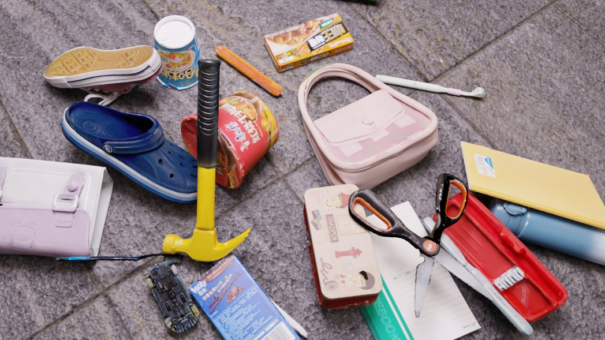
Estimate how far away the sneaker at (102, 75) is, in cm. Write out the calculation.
Opposite edges: (43, 76), (160, 73)
Real size parallel to the image plane: about 20.6 cm
Apparent size = sqrt((160 - 43)^2 + (76 - 73)^2) = 117 px
Focal length: about 530 px
Depth = focal length * real size / apparent size = 530 * 20.6 / 117 = 93.3 cm
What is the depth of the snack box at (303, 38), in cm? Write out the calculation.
Opposite edges: (270, 54), (347, 29)
Real size parallel to the image plane: about 15.2 cm
Apparent size = sqrt((347 - 270)^2 + (54 - 29)^2) = 81 px
Depth = focal length * real size / apparent size = 530 * 15.2 / 81 = 99.5 cm
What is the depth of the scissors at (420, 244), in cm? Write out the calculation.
Opposite edges: (452, 175), (479, 292)
Real size parallel to the image plane: about 16.9 cm
Apparent size = sqrt((479 - 452)^2 + (292 - 175)^2) = 120 px
Depth = focal length * real size / apparent size = 530 * 16.9 / 120 = 74.6 cm
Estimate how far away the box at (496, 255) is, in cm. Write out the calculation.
Opposite edges: (467, 197), (566, 301)
Real size parallel to the image plane: about 20.7 cm
Apparent size = sqrt((566 - 467)^2 + (301 - 197)^2) = 144 px
Depth = focal length * real size / apparent size = 530 * 20.7 / 144 = 76.2 cm
